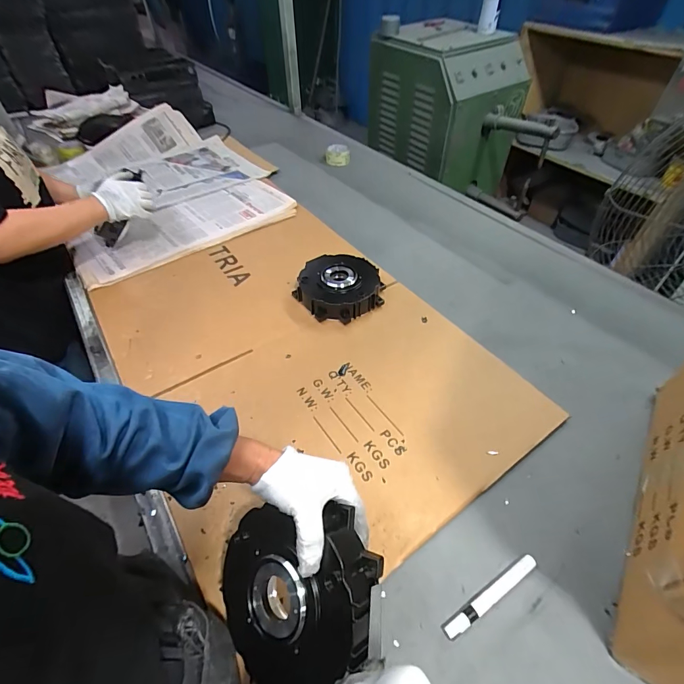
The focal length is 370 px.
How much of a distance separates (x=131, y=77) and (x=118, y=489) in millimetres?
1557

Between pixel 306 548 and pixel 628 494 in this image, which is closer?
pixel 306 548

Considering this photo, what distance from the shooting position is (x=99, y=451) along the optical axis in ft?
1.019

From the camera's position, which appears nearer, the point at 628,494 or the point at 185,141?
the point at 628,494

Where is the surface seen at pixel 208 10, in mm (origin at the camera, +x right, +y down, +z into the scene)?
(-754, -1870, 2089)

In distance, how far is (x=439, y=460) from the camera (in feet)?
1.804

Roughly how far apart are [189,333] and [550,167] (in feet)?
6.865

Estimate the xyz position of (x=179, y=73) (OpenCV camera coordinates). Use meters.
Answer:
(-0.599, -0.986, 1.364)

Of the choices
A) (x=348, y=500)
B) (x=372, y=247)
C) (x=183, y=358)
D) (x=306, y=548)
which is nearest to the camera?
(x=306, y=548)

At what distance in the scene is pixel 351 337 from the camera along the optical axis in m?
0.723

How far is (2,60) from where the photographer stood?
4.399ft

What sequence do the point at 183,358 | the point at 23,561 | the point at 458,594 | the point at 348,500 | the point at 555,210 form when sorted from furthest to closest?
the point at 555,210
the point at 183,358
the point at 458,594
the point at 348,500
the point at 23,561

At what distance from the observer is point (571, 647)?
0.422 metres

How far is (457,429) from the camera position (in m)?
0.583

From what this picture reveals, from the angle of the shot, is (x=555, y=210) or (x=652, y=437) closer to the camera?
(x=652, y=437)

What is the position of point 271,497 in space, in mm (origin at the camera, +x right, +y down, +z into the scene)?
(-68, 149, 354)

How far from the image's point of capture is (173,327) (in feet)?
2.422

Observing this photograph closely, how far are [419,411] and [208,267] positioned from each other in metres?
0.585

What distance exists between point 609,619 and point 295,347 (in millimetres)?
575

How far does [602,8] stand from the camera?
162.0 cm

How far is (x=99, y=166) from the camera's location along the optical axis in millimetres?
1184

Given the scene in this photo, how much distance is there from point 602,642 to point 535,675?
9.0 centimetres

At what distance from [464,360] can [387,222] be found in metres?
0.498
